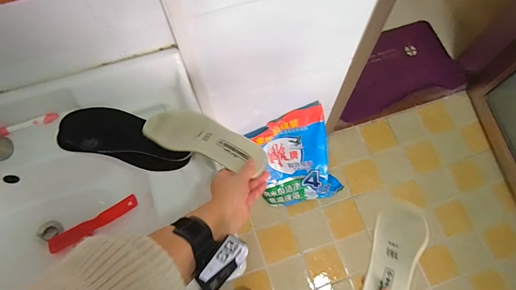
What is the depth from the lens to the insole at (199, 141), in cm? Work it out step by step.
Opposite edges: (146, 120), (267, 160)
Actual size parallel to the image plane ≈ 24.4 cm
Size in pixels = √((267 - 146)² + (160 - 120)²) = 127 px
Focal length ≈ 320 px
Distance = focal length · actual size / size in pixels = 320 · 24.4 / 127 = 61.5 cm
